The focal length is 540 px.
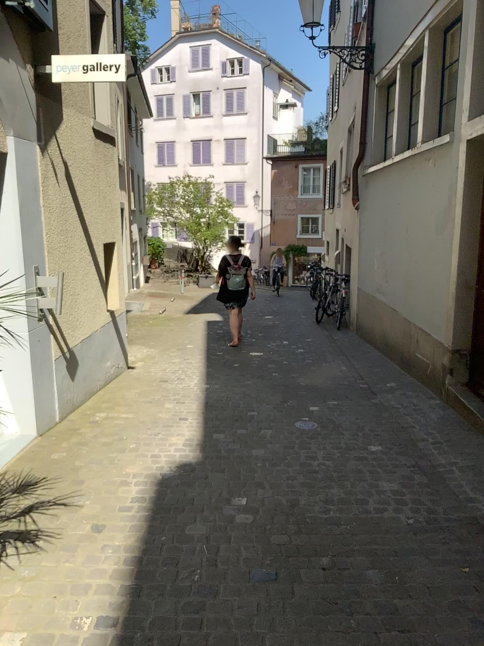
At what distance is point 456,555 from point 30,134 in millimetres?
3690

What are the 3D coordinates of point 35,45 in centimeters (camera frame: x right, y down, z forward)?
(-153, -203, 398)

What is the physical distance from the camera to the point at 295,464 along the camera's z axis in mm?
3660

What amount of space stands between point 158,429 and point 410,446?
1938 millimetres

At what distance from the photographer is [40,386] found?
4.12 m

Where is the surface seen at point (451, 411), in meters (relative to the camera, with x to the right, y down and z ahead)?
(1.80, 0.78, 4.66)

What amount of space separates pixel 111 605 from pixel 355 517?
1.38 meters

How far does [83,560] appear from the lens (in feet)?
8.27

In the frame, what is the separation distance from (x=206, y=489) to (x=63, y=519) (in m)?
0.83

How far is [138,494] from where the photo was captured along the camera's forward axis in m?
3.17

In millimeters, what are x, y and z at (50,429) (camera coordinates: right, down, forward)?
(-1536, 860, 4305)

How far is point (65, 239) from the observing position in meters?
4.53

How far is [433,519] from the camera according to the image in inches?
115

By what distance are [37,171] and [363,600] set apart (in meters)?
3.44

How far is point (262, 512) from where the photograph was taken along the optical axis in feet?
9.83

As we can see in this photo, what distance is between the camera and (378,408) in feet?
15.8

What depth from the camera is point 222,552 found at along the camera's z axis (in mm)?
2596

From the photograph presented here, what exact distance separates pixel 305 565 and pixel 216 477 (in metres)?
1.05
